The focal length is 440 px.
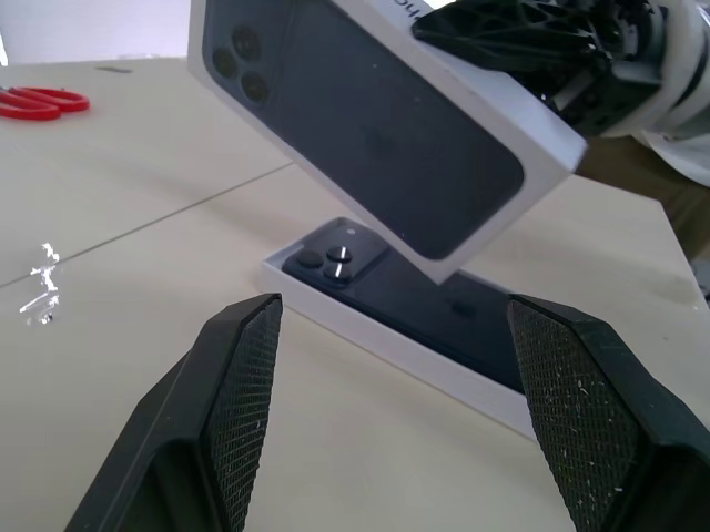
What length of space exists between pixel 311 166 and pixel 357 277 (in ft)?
0.274

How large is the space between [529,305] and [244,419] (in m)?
0.062

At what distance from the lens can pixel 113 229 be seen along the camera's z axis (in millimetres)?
286

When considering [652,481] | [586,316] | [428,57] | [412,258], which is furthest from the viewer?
[412,258]

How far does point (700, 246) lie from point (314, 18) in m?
1.069

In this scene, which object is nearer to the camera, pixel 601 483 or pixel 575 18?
pixel 601 483

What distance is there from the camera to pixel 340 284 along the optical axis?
237 mm

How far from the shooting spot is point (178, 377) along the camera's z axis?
6.7cm

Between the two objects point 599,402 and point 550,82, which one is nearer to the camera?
point 599,402

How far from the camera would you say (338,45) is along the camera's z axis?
14.4 cm

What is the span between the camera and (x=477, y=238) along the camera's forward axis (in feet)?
0.527

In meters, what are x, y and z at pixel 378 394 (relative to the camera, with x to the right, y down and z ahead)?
(0.011, 0.059, 0.208)

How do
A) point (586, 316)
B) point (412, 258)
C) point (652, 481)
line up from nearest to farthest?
point (652, 481) → point (586, 316) → point (412, 258)

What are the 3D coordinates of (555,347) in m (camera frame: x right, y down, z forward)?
(0.037, 0.015, 0.081)

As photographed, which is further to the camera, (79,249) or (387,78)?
(79,249)

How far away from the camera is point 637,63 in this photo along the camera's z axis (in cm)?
17.3

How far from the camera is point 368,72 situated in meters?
0.145

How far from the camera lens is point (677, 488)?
0.185ft

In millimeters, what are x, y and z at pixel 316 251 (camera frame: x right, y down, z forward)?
(-23, -11, 259)

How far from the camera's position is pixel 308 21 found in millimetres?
145

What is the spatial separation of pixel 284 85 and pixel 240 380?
0.408 feet

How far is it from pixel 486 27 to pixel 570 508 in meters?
0.139

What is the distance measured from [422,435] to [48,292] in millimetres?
204
